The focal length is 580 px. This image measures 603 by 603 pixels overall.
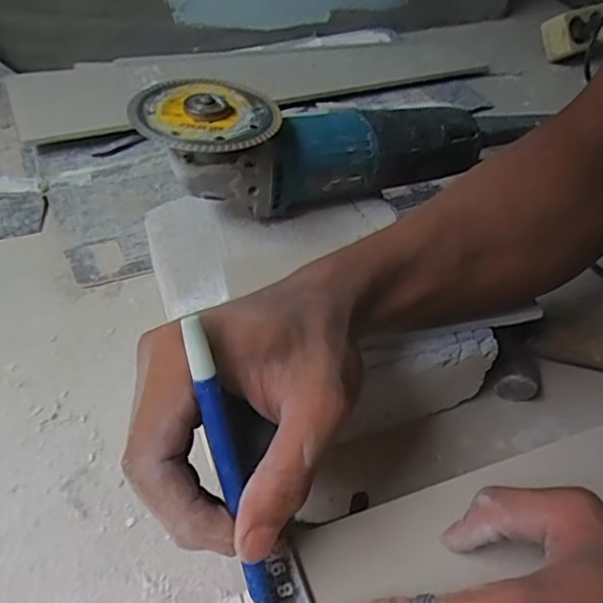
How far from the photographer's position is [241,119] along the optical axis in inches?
15.36

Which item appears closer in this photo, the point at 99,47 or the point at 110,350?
the point at 110,350

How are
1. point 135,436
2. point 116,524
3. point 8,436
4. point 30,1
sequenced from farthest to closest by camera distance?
point 30,1 > point 8,436 > point 116,524 > point 135,436

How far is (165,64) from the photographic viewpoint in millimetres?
732

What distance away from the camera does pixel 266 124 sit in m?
0.390

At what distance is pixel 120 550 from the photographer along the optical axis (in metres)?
0.346

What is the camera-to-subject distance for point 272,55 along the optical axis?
0.789 metres

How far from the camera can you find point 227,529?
227 millimetres

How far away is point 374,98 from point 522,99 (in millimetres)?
223

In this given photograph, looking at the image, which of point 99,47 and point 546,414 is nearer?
point 546,414

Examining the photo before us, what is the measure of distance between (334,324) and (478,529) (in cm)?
10.9

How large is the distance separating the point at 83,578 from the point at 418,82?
0.673 m

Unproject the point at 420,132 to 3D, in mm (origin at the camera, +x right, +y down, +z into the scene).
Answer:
(93, -131, 453)

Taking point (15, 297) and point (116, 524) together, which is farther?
point (15, 297)

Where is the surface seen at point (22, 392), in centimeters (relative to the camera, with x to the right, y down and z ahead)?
(-19.9, 6.5, 41.6)

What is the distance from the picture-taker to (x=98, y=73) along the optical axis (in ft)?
2.306

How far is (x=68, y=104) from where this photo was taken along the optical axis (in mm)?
667

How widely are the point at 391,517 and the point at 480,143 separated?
32.1 centimetres

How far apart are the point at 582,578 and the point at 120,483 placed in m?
0.272

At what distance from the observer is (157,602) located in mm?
328

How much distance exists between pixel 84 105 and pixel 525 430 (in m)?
0.581

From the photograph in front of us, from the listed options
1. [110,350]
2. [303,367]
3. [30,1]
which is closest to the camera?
[303,367]

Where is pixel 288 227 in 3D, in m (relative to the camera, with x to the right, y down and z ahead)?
(-0.010, -0.057, 0.450)
